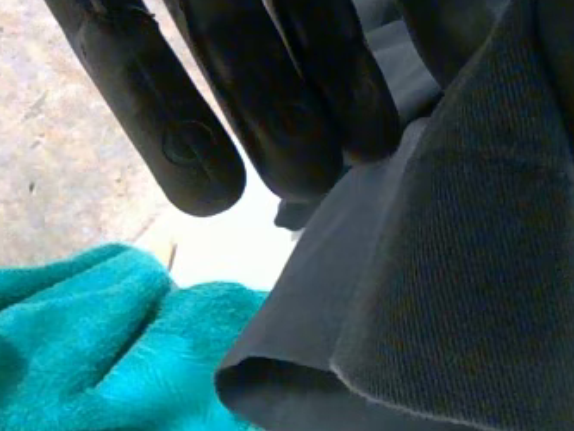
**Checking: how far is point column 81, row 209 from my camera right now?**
About 63.1 centimetres from the camera.

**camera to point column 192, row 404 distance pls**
About 30.0 centimetres.

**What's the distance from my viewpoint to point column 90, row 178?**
Maybe 62.9 centimetres.

